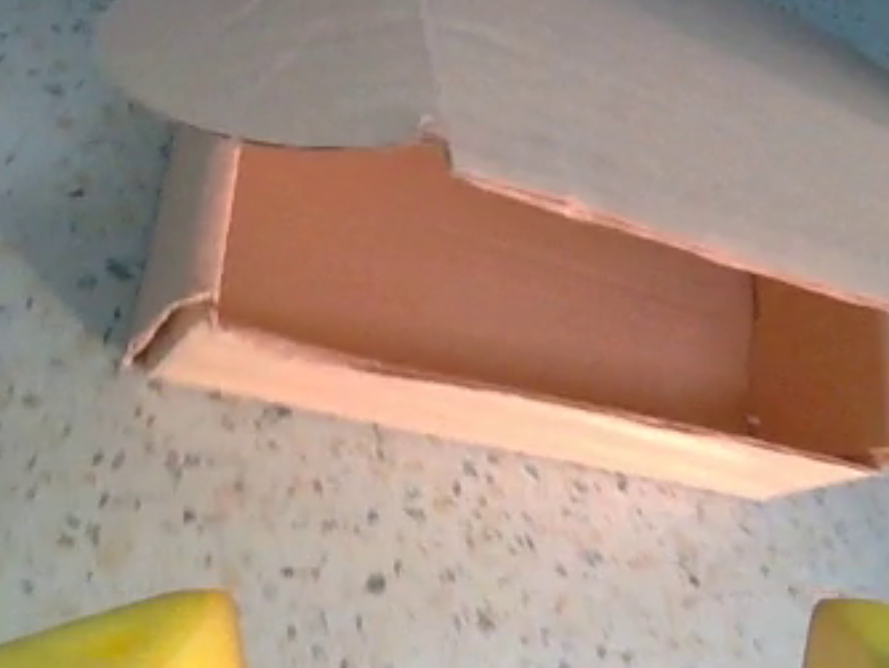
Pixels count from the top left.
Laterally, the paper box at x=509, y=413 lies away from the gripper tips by 0.1 in left.
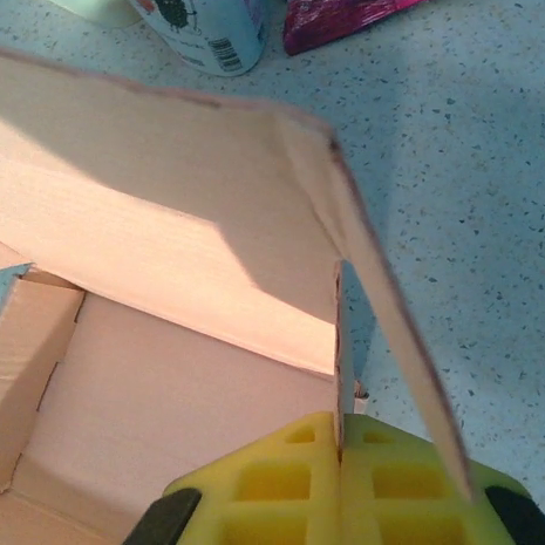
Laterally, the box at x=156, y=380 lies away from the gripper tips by 3.4 in left.
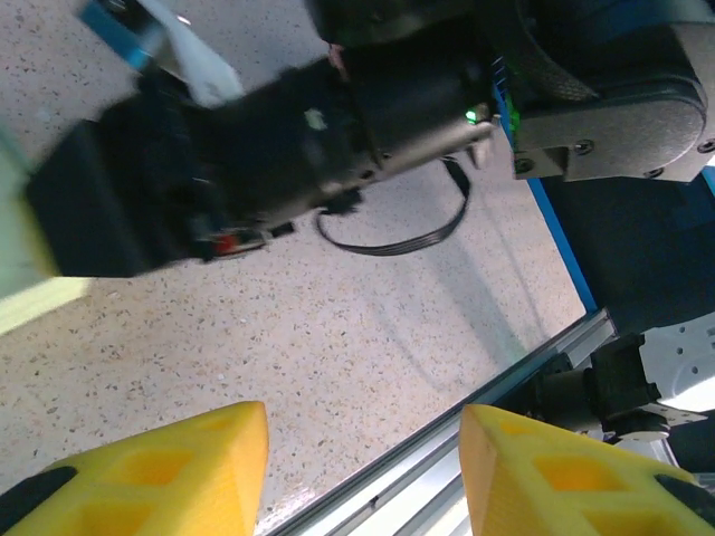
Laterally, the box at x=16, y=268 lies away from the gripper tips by 5.1 in left.
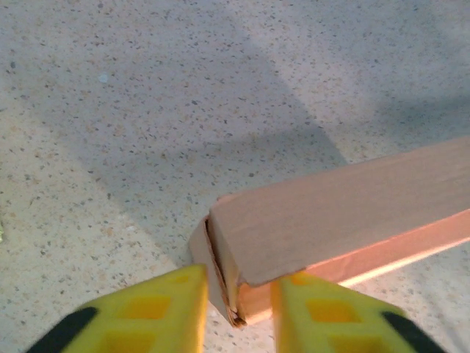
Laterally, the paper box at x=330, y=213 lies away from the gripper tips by 1.2 in right.
